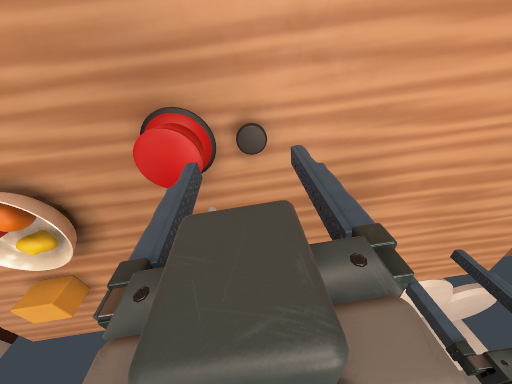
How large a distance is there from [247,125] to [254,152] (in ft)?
0.13

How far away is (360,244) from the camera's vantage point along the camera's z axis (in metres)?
0.06

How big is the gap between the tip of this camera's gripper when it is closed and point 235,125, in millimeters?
136

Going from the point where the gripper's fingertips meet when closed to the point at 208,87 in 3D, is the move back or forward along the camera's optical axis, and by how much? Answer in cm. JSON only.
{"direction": "forward", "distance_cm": 8.2}

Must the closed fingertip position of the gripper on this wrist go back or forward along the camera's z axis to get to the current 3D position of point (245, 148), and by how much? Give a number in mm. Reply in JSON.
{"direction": "forward", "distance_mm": 101}

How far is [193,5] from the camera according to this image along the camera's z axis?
0.20 meters

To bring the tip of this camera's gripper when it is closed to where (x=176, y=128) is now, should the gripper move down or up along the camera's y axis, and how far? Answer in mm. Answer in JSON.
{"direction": "up", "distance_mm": 55}

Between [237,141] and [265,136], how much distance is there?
40 mm

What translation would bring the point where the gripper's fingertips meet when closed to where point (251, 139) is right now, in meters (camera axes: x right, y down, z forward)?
(0.003, -0.047, 0.094)

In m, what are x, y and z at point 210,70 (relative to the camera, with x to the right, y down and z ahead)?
(-0.058, -0.154, 0.238)

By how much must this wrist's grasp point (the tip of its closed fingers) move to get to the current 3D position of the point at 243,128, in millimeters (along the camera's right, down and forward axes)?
(-7, -59, 86)

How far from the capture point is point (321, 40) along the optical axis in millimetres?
230

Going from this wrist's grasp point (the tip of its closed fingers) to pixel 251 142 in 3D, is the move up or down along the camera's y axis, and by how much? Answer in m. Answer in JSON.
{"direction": "up", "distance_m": 0.043}

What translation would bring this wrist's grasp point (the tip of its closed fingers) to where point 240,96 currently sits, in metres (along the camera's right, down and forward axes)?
(-0.012, -0.105, 0.091)

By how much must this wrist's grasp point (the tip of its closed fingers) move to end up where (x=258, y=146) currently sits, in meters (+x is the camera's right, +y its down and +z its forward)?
(0.013, -0.039, 0.101)

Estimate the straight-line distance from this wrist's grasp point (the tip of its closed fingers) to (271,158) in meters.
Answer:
0.15

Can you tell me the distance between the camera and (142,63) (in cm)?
22.8

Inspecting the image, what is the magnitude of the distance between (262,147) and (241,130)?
3.8 centimetres

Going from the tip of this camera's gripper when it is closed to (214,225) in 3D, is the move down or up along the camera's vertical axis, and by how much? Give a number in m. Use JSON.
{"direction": "down", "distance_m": 0.034}

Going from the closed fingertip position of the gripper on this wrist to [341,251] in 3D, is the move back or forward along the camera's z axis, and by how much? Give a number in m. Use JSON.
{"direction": "back", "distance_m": 0.106}
